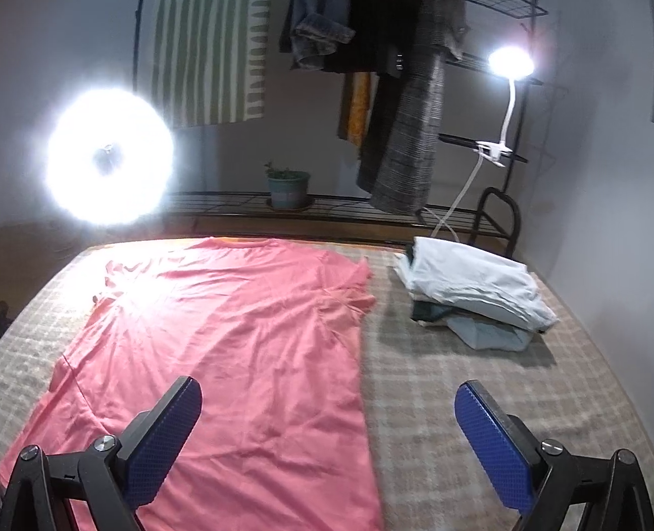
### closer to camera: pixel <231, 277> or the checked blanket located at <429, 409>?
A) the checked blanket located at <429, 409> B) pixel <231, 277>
A

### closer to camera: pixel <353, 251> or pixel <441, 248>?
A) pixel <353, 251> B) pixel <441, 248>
B

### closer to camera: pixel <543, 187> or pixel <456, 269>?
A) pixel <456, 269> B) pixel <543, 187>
A

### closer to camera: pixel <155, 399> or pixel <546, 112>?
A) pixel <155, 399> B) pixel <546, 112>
A

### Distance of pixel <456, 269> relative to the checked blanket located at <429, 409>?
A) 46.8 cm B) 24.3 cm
B

